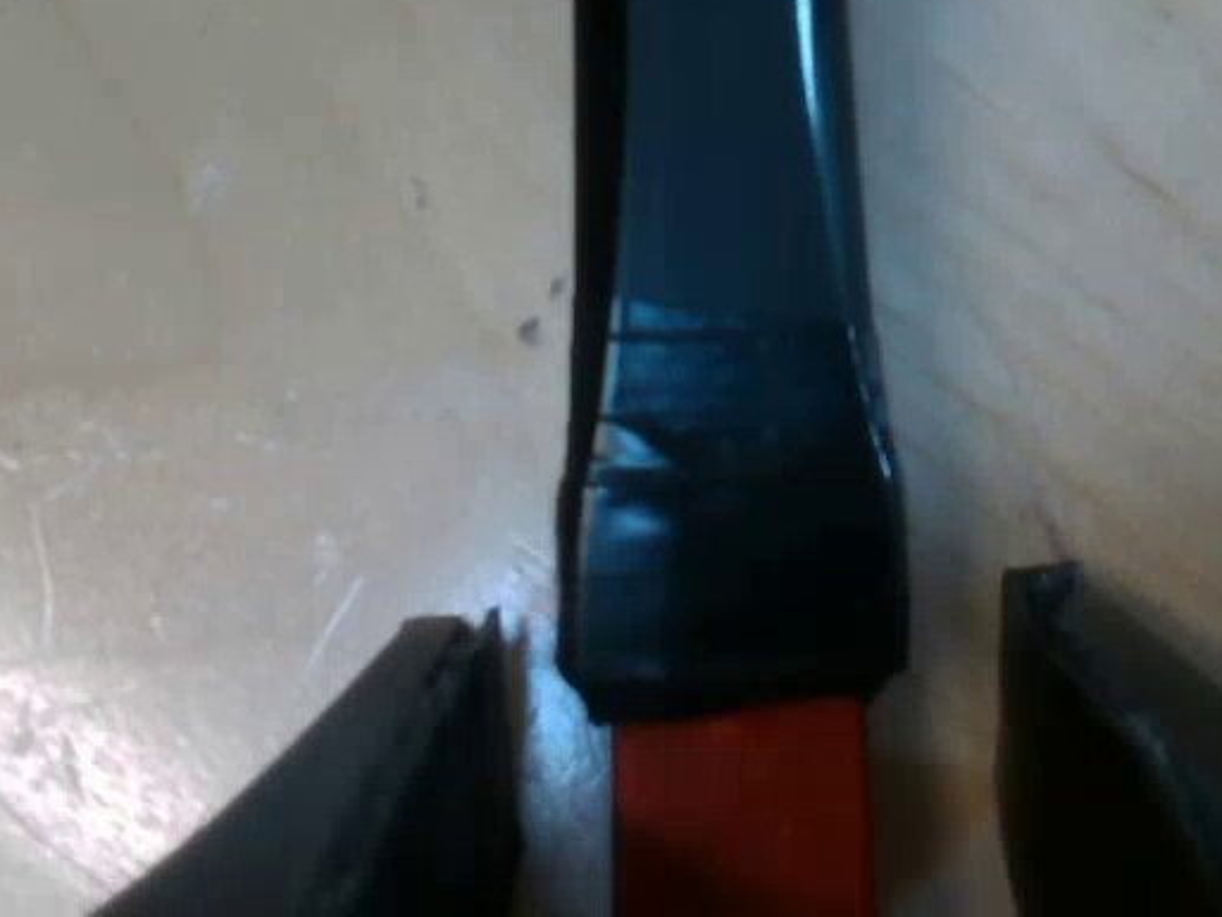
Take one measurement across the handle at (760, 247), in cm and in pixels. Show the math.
True span ≈ 2.0 cm
Opposite edges: (575, 247), (861, 247)
Span in pixels = 861 − 575 = 286 px
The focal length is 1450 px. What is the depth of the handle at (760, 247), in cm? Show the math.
Distance from the camera = focal length × true span ÷ span in pixels = 1450 × 2.0 ÷ 286 = 10.1 cm
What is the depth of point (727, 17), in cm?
10.4
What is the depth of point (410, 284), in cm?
13.1
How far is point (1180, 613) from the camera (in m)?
0.128
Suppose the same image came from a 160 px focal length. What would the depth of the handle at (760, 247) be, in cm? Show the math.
Distance from the camera = focal length × true span ÷ span in pixels = 160 × 2.0 ÷ 286 = 1.1 cm
